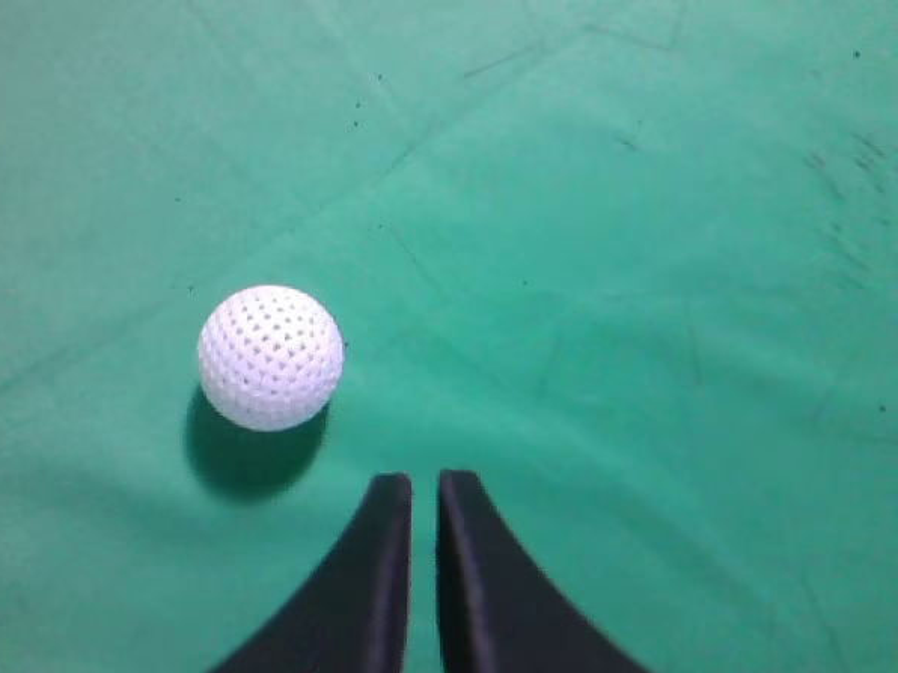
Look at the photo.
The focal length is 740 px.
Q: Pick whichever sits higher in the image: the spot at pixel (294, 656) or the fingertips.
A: The fingertips are higher in the image.
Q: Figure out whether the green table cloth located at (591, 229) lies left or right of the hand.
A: Right, judging by the image.
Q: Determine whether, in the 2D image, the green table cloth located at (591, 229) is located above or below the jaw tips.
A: The green table cloth located at (591, 229) appears above the jaw tips in the 2D image.
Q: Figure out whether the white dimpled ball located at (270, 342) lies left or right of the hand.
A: Left, judging by the image.
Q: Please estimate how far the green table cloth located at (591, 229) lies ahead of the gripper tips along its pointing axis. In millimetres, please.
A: That'd be 139 millimetres.
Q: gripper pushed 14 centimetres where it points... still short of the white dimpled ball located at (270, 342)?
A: no
